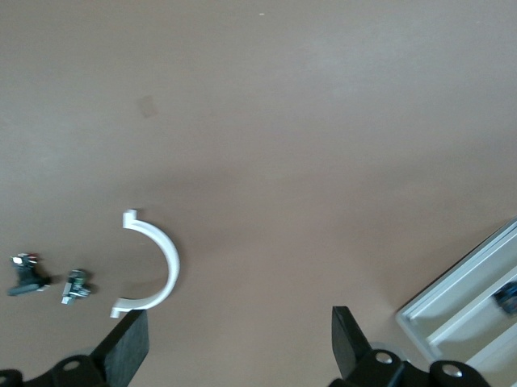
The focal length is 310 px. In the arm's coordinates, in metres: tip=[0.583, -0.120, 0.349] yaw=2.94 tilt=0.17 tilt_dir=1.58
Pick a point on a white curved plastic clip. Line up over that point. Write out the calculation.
White curved plastic clip: at (130, 222)
Where the gripper would land: (246, 180)
Gap right in the image ~ -0.188 m
Gap up in the image ~ -0.059 m
Image right, in the arm's axes = (cos(yaw), sin(yaw)) = (cos(2.94), sin(2.94)) = (-0.980, 0.200)
Image up, in the arm's axes = (-sin(yaw), cos(yaw)) = (-0.200, -0.980)
Move = gap right * image right + gap up * image up = -0.188 * (-0.980, 0.200) + (-0.059) * (-0.200, -0.980) = (0.196, 0.020) m
New position = tip + move = (0.583, -0.120) + (0.196, 0.020) = (0.779, -0.100) m
Distance to move = sqrt(0.196**2 + 0.020**2) = 0.197 m
Already lined up (within 0.02 m)? 0.197 >= 0.02, so no
